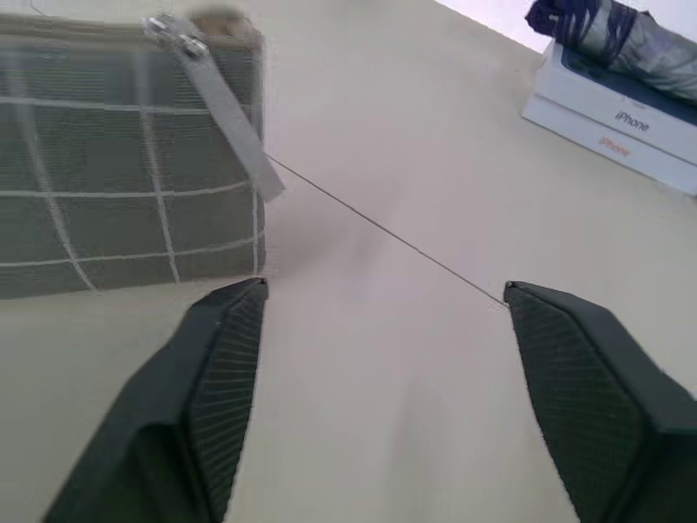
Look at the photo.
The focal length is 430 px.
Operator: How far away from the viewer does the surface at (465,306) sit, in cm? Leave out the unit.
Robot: 25.8
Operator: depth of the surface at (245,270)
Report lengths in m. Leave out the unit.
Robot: 0.230
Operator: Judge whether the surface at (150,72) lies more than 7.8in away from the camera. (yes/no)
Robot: no
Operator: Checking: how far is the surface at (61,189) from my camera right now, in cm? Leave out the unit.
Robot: 16.1
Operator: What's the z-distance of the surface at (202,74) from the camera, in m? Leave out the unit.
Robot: 0.145
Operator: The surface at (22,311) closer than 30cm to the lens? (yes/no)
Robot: yes
